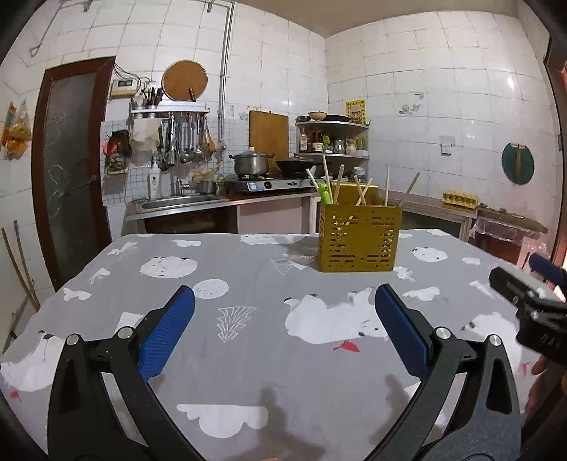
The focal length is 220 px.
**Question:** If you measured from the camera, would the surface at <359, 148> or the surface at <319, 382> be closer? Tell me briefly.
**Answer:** I'd say the surface at <319, 382>.

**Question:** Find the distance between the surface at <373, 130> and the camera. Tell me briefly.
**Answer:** Somewhere near 77.3 inches.

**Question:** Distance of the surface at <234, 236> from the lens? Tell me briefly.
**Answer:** Somewhere near 22.5 inches.

